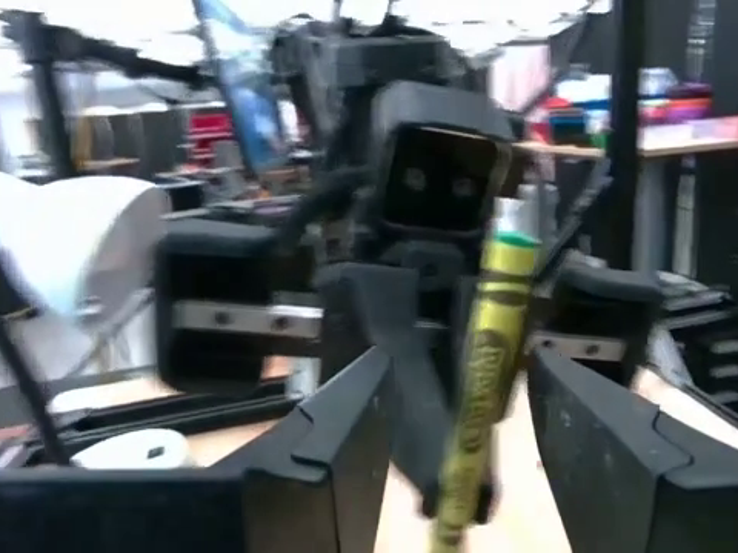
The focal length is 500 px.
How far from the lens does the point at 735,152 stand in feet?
6.858

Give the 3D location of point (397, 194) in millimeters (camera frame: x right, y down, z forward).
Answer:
(11, -30, 185)

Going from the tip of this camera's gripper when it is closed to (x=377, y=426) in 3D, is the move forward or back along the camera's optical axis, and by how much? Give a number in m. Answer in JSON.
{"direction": "back", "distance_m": 0.026}

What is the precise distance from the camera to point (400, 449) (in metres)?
0.130

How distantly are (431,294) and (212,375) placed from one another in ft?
0.281

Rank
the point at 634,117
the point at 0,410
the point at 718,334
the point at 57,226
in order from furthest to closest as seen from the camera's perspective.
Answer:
1. the point at 0,410
2. the point at 718,334
3. the point at 634,117
4. the point at 57,226

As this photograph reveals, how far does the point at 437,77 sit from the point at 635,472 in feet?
0.699

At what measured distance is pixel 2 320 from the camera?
17.45 inches

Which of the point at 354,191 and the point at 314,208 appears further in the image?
the point at 314,208

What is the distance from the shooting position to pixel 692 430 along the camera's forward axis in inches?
2.52

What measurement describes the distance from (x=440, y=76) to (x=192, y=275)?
0.489 ft

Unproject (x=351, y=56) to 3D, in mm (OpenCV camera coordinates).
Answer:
(-7, -98, 222)

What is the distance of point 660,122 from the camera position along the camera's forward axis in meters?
2.027

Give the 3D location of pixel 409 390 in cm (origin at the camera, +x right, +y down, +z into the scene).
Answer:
(1.1, 3.1, 13.5)

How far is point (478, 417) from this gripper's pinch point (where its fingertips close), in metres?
0.011

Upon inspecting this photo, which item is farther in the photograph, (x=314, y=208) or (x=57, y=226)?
(x=57, y=226)

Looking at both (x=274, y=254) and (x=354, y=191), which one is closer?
(x=274, y=254)

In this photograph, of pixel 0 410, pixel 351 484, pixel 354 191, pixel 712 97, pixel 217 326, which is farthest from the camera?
pixel 0 410

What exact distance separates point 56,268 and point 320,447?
14.84 inches

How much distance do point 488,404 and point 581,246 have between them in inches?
22.63

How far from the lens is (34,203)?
38.2cm

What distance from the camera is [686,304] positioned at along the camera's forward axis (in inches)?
27.99

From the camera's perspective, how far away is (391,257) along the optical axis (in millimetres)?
191

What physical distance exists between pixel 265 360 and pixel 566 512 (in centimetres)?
12.7

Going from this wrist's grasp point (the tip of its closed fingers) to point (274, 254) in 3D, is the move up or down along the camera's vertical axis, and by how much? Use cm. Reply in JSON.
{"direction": "up", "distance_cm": 2.8}

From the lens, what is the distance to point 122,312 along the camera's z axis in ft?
1.457

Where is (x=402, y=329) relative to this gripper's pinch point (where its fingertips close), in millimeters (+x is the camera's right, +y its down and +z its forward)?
(-10, -4, 48)
